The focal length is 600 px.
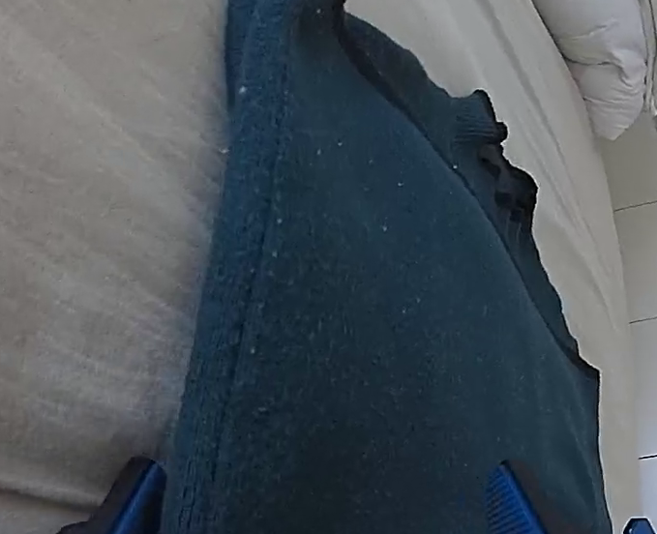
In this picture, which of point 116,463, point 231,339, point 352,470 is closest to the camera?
point 116,463

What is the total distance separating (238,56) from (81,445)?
102 mm

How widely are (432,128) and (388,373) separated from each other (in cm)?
13.5

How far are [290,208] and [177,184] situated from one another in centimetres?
2.9

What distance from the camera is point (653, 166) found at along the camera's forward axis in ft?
6.85

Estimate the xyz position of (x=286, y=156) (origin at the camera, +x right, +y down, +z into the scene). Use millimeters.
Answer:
(-10, -27, 142)

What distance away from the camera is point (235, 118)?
0.445 feet

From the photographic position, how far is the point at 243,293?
119 millimetres

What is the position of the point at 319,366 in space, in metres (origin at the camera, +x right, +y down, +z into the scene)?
(-0.002, 0.023, 0.137)

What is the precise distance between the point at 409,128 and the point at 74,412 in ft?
0.58

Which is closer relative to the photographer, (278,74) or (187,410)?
(187,410)

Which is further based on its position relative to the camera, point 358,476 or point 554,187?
point 554,187

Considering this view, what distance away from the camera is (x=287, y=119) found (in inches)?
5.73

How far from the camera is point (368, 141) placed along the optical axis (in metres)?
0.18

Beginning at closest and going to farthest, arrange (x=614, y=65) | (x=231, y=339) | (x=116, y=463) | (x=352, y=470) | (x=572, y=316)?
(x=116, y=463) → (x=231, y=339) → (x=352, y=470) → (x=572, y=316) → (x=614, y=65)

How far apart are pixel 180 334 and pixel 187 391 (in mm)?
13

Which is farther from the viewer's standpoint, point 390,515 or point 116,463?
point 390,515

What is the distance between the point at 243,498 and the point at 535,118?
0.63 metres

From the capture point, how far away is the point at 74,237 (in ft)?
0.32

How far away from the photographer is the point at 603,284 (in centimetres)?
83.8

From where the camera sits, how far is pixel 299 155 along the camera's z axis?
146 millimetres

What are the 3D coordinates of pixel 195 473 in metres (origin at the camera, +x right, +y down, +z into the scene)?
(-0.024, 0.037, 0.099)

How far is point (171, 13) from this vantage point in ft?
0.43
